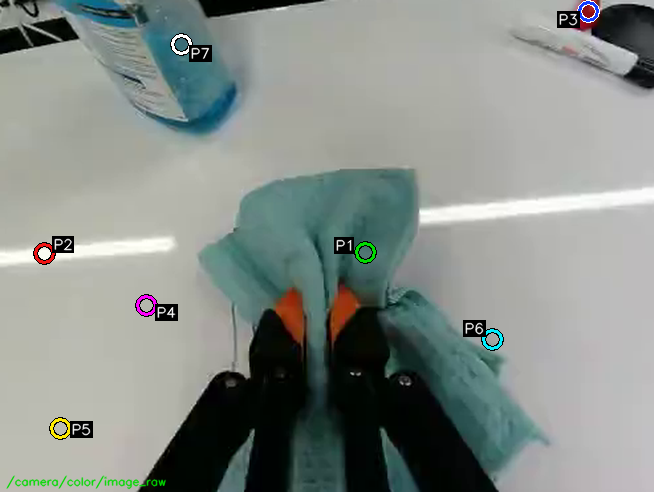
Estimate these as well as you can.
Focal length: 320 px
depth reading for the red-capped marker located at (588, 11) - 265 mm
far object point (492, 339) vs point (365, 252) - Point (492, 339)
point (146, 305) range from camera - 214 mm
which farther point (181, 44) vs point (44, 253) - Point (44, 253)
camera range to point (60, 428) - 190 mm
